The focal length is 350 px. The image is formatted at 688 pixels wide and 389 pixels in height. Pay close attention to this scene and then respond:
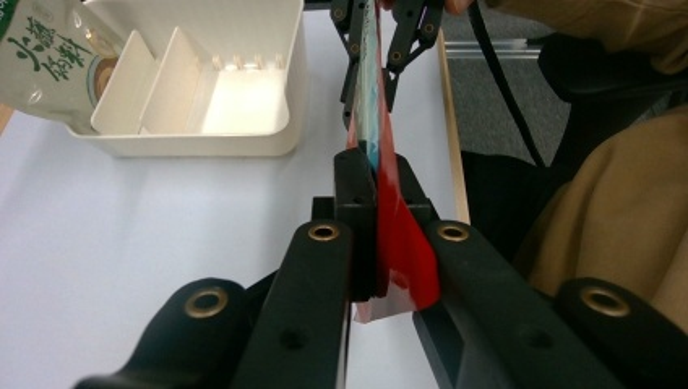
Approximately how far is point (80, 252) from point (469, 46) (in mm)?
1324

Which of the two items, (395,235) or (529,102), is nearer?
(395,235)

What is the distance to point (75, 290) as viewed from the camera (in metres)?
0.32

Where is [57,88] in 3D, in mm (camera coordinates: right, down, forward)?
(-258, -96, 315)

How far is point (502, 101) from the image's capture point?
1.16m

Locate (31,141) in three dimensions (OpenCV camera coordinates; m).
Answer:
(-0.355, -0.060, 0.397)

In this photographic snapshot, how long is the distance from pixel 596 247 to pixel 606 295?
0.26 meters

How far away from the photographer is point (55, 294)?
0.32 meters

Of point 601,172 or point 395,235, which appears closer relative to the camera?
point 395,235

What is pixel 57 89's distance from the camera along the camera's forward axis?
1.033 feet

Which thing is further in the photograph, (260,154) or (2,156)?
(2,156)

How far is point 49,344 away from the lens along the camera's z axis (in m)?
0.30

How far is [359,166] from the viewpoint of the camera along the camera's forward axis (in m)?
0.11

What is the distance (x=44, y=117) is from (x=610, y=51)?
0.55 m

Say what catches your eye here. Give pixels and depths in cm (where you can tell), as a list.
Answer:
- tray [276, 104]
- red bag [401, 243]: 8.0 cm

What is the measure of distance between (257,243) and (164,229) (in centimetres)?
9.4

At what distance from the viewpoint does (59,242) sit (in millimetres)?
340

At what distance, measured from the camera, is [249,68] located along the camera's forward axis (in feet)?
1.35
